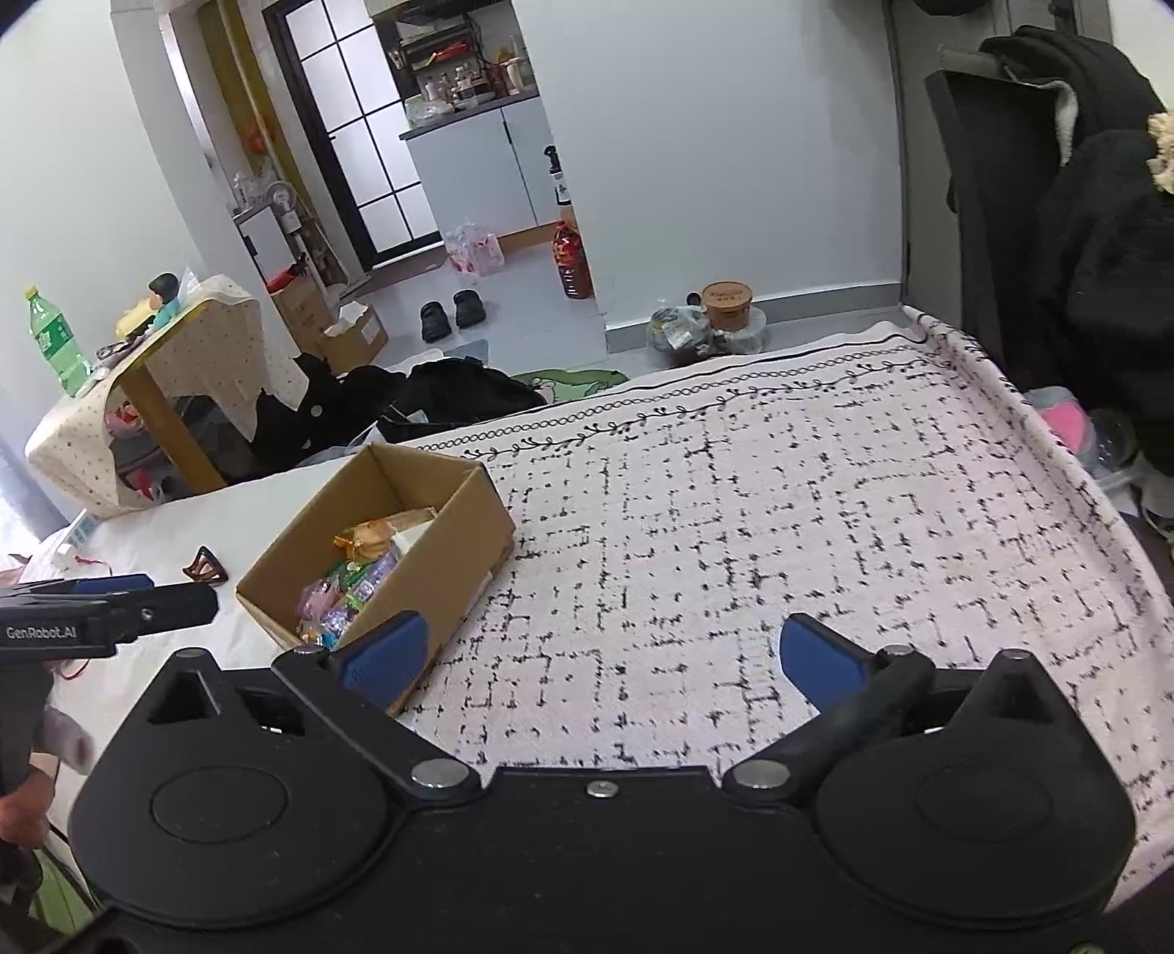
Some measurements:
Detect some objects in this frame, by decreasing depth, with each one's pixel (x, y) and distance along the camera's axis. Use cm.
- white plastic bag: [474, 251]; 231.4 cm
- black shoe: [469, 311]; 196.9 cm
- black shoe: [436, 326]; 196.1 cm
- cardboard box: [357, 346]; 191.7 cm
- cardboard box: [302, 307]; 181.5 cm
- black bag: [333, 412]; 149.3 cm
- brown round container: [727, 304]; 134.2 cm
- black bag: [445, 395]; 125.3 cm
- white plastic bag: [187, 293]; 74.4 cm
- brown hair clip: [206, 568]; 58.9 cm
- cardboard box: [441, 577]; 40.5 cm

